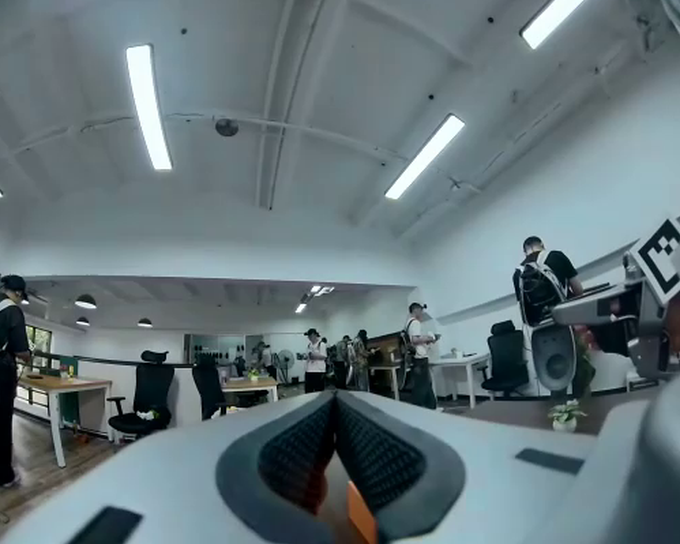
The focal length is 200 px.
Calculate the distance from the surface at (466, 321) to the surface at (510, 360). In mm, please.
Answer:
1007 mm
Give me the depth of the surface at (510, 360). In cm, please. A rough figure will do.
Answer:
207 cm
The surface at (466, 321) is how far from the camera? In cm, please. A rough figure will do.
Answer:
302 cm
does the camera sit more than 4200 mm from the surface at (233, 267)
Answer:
Nope
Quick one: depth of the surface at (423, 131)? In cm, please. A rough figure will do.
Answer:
227 cm
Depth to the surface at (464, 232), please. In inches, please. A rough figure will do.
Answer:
121 in
